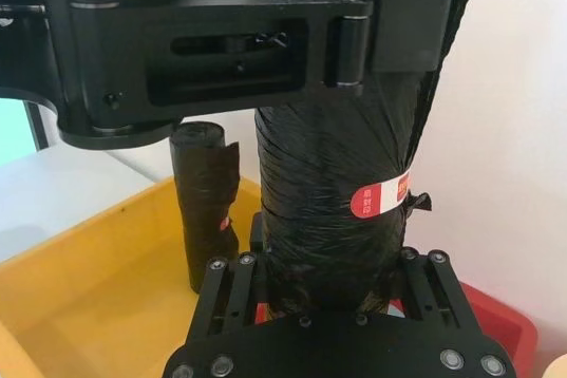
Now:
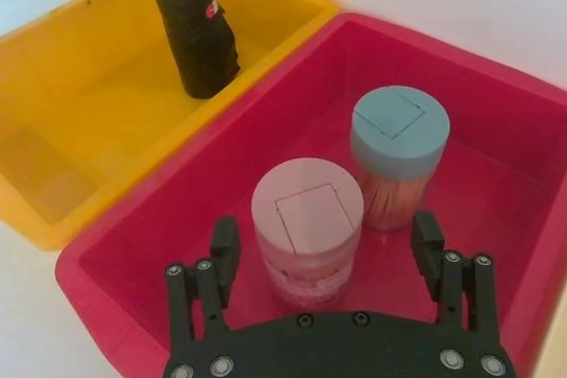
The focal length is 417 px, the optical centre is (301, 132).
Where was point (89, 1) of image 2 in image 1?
[119, 209]
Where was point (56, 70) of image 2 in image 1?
[78, 267]
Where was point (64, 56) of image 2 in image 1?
[88, 255]
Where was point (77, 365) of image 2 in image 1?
out of view
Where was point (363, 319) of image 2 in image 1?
on the gripper
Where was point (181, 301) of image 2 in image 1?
on the gripper
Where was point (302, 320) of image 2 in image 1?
on the gripper
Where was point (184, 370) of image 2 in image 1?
on the gripper
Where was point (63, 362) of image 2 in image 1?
out of view
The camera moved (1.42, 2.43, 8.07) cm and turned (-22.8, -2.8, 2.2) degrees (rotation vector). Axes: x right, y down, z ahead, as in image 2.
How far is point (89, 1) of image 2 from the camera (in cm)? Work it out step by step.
Same point in image 1: (119, 209)
Lens distortion: small
Without the rotation = (119, 209) rotated by (22.8, 2.8, -2.2) degrees = (142, 47)
Parallax in x = 142 - 89 = 53 px
Pixels from centre = 142 - 301 = -159 px
Depth = (focal length × move right - pixels from centre × move ahead) / parallax = (417 × 1.42 - (-159) × 8.07) / 53 = (592.14 - (-1283.13)) / 53 = 1875.27 / 53 = 35.4 cm
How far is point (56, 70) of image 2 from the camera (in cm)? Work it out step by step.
Same point in image 1: (78, 267)
Lens distortion: small
Without the rotation = (78, 267) rotated by (22.8, 2.8, -2.2) degrees = (115, 103)
Parallax in x = 115 - 56 = 59 px
Pixels from centre = 115 - 301 = -186 px
Depth = (focal length × move right - pixels from centre × move ahead) / parallax = (417 × 1.42 - (-186) × 8.07) / 59 = (592.14 - (-1501.02)) / 59 = 2093.16 / 59 = 35.5 cm
